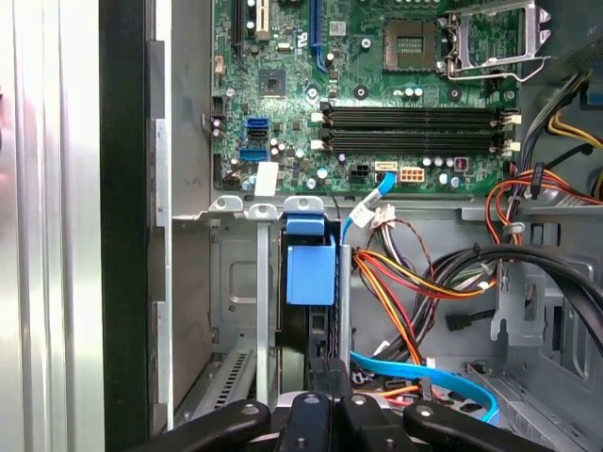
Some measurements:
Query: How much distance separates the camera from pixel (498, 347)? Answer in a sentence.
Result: The distance between the lens and pixel (498, 347) is 317 millimeters.
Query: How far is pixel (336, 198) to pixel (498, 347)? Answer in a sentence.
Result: In the real scene, pixel (336, 198) and pixel (498, 347) are separated by 189 millimeters, point to point.
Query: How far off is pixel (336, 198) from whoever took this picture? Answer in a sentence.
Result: The depth at pixel (336, 198) is 309 millimeters.
